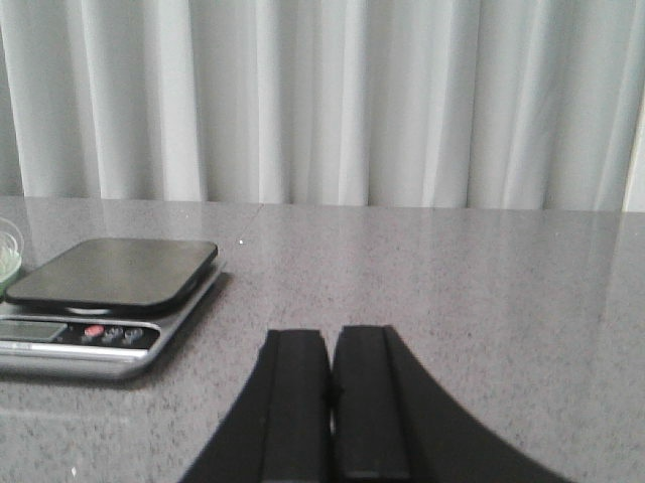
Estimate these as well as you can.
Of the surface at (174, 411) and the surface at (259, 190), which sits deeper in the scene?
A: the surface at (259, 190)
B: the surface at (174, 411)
A
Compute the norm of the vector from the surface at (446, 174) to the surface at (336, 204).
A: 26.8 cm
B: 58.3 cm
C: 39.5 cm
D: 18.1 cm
D
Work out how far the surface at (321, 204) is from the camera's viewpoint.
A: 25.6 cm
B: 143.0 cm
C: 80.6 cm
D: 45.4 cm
C
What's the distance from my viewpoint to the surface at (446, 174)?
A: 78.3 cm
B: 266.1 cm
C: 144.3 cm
A
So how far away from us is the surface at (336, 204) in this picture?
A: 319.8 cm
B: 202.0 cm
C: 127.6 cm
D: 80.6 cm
D
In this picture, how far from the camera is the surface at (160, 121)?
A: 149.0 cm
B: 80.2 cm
B
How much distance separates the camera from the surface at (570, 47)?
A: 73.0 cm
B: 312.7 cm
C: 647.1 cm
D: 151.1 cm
A
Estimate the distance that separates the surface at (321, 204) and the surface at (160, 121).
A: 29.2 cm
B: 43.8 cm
A
